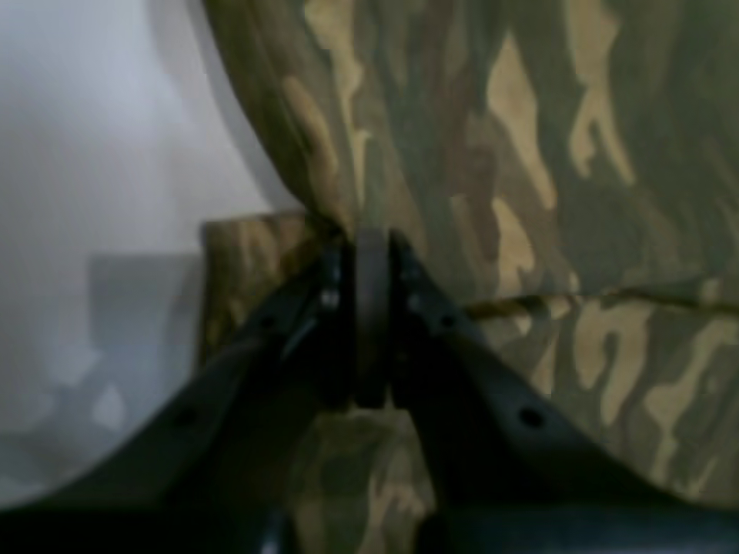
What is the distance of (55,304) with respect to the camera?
5.34 inches

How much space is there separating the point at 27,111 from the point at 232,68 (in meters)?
0.07

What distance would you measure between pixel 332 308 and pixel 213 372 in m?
0.03

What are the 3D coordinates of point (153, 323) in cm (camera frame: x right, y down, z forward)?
(-7.1, 1.5, 13.7)

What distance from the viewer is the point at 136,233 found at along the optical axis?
132mm

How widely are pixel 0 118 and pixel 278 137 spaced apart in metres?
0.09

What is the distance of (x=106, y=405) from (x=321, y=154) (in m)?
0.11

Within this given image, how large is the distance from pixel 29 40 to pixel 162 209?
0.06 metres

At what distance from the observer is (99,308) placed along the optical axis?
136 mm

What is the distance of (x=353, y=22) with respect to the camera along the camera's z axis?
0.390 feet

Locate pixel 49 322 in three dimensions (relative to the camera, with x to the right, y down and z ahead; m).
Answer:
(-0.107, 0.015, 0.137)

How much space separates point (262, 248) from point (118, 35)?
0.08 m

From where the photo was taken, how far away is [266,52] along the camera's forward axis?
113mm

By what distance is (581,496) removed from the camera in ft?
0.17

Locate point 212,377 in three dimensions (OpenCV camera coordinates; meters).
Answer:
(-0.027, 0.017, 0.070)

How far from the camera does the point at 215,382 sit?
0.07 m

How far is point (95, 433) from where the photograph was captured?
143 millimetres

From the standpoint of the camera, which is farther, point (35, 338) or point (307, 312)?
point (35, 338)

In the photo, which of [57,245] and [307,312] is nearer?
[307,312]

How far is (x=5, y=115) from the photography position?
0.13 m
